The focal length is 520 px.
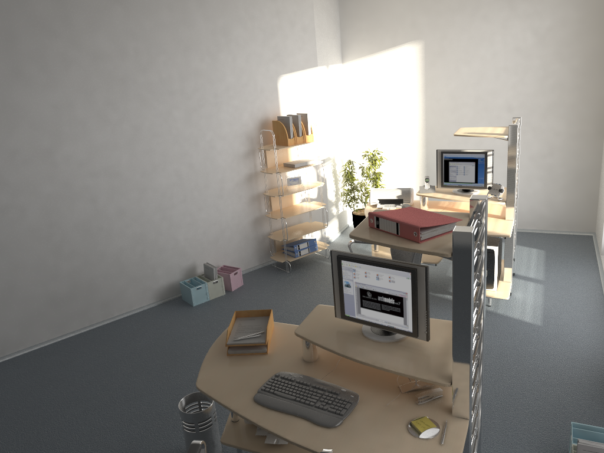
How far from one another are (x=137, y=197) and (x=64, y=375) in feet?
5.58

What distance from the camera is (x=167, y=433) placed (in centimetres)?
340

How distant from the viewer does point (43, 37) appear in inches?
167

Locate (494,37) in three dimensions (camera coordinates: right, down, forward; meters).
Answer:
(2.17, -2.13, 5.89)

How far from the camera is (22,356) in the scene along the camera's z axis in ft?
14.9

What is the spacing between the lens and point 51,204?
4.51 metres

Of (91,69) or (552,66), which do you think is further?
(552,66)

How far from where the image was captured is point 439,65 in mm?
6224

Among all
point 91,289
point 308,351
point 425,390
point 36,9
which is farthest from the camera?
point 91,289

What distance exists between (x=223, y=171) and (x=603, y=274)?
3.88m

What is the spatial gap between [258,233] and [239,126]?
1.22 meters

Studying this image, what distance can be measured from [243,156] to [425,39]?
2618 mm

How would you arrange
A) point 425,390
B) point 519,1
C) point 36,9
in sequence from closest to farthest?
point 425,390 < point 36,9 < point 519,1

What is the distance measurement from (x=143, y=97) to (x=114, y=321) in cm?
213

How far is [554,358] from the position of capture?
3.83 m

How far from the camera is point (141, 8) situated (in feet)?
15.3

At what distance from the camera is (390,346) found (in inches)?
98.7

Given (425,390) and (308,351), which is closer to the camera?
(425,390)

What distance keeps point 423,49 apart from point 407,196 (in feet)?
6.87

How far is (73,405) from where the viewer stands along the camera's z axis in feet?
12.4

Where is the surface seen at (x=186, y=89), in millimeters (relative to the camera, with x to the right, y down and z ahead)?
(-1125, -1331, 5076)

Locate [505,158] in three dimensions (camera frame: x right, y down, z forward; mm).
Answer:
(2431, -806, 6241)

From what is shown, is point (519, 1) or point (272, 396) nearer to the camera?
point (272, 396)
